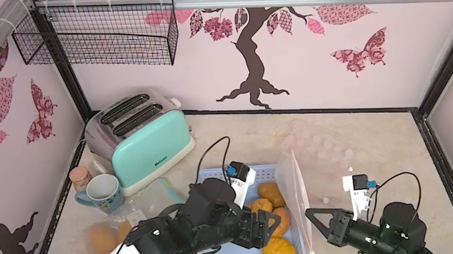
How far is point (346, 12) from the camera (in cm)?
101.3
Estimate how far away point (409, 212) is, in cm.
61.6
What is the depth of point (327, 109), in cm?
127.7
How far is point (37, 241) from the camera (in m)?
0.979
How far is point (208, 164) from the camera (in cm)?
109.6
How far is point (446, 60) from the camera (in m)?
1.102
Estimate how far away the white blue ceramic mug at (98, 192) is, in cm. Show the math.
Edge pixels: (98, 174), (98, 211)
Real size ≈ 9.7 cm
Size in the image = 211 − 174 = 37 px
Focal length ≈ 360 px
Depth = focal length × real size / size in the image = 360 × 9.7 / 37 = 94.4 cm
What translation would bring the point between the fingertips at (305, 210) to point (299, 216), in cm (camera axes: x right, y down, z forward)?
-1.3, 1.2, -0.1
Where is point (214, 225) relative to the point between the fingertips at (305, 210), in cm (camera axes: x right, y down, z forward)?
-17.9, -1.6, -20.9
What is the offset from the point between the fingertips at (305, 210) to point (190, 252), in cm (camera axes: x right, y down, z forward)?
-21.2, 1.7, -24.0
